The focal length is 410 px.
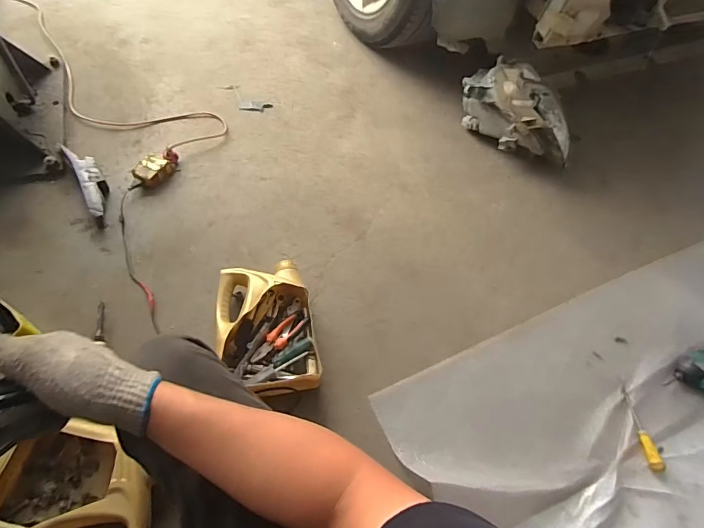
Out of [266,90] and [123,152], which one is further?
[266,90]

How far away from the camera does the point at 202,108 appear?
49.79 inches

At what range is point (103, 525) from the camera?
693mm

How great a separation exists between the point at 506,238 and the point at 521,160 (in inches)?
13.67

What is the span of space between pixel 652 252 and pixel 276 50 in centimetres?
132.8

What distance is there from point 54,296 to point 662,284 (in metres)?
1.502

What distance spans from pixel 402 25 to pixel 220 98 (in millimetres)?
603

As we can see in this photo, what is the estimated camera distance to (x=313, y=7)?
62.67 inches

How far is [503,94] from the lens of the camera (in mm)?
1178

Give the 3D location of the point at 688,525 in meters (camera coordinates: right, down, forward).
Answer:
(0.659, 0.515, 0.857)

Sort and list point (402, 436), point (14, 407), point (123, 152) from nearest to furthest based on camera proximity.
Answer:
point (14, 407)
point (402, 436)
point (123, 152)

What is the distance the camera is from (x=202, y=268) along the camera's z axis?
985mm

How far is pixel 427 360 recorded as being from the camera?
3.106 feet

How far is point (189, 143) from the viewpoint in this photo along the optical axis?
1185mm

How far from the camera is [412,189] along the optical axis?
120.9 cm

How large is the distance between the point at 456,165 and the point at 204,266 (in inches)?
31.17

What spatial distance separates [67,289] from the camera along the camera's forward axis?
37.38 inches

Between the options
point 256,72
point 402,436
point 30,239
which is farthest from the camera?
point 256,72

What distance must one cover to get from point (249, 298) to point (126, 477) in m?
0.388

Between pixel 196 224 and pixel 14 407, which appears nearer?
pixel 14 407

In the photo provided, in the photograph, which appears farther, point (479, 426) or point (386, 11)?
point (386, 11)

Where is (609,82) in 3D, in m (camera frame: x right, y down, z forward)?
(0.856, -0.606, 1.437)

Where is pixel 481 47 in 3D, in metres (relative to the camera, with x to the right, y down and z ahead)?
(0.392, -0.661, 1.288)
